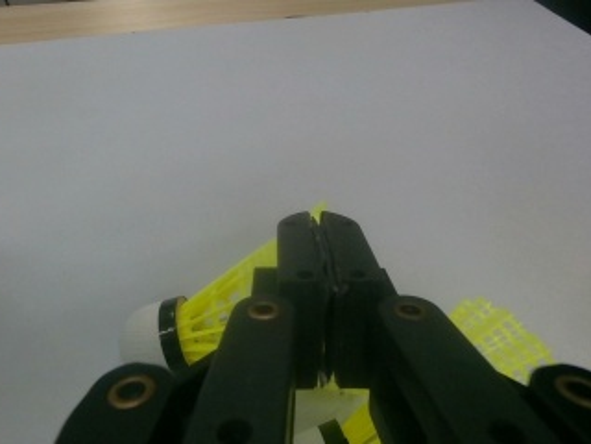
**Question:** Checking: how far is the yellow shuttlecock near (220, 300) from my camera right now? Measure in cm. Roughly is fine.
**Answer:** 13 centimeters

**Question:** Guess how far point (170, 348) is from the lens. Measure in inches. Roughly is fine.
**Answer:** 4 inches

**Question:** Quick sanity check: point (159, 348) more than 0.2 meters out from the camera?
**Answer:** no

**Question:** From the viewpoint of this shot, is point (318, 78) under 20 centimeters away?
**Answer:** no

